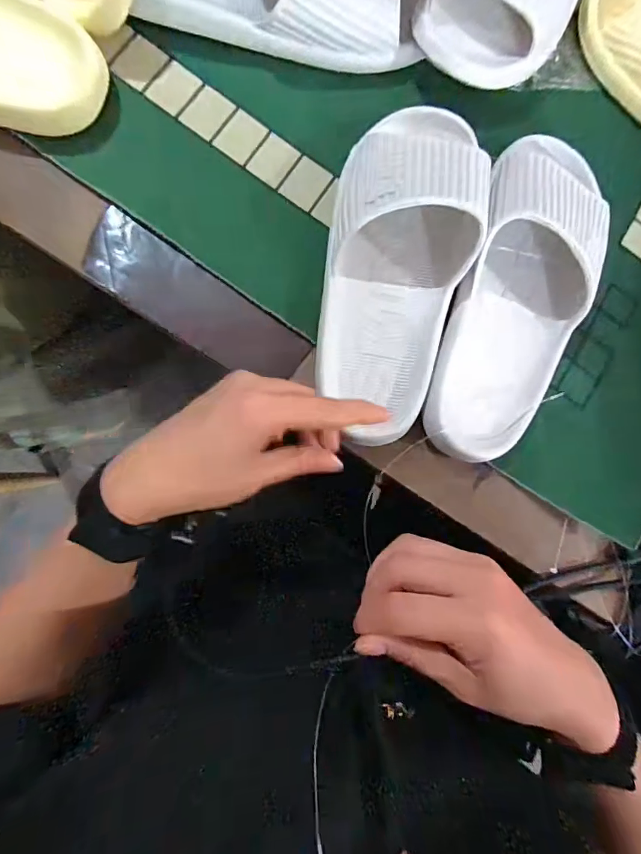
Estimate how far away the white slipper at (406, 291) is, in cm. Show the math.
Edges: (430, 106), (368, 445)
Physical span across the line of sight ≈ 25.0 cm
Span in pixels = √((430 - 368)² + (445 - 106)²) = 345 px
Focal length ≈ 450 px
Distance from the camera = focal length · physical span / span in pixels = 450 · 25.0 / 345 = 32.6 cm
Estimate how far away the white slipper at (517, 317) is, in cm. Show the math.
Edges: (564, 141), (469, 461)
Physical span across the line of sight ≈ 24.9 cm
Span in pixels = √((564 - 469)² + (461 - 141)²) = 334 px
Distance from the camera = focal length · physical span / span in pixels = 450 · 24.9 / 334 = 33.5 cm
